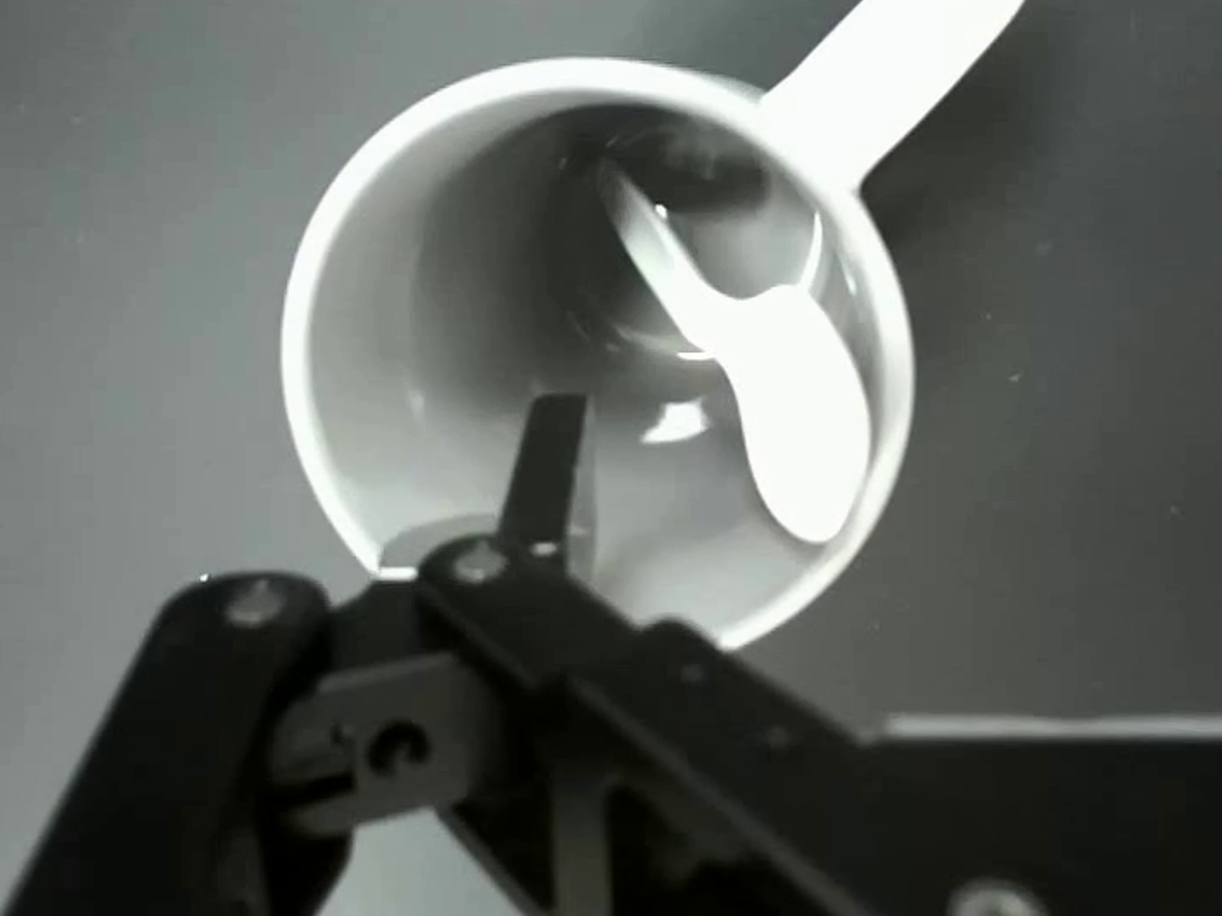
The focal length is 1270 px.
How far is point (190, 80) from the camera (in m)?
0.301
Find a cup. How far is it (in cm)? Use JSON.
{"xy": [469, 308], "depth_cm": 22.8}
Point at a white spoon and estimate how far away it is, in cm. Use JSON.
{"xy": [768, 334], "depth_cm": 18.2}
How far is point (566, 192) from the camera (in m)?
0.279
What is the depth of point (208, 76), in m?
0.300
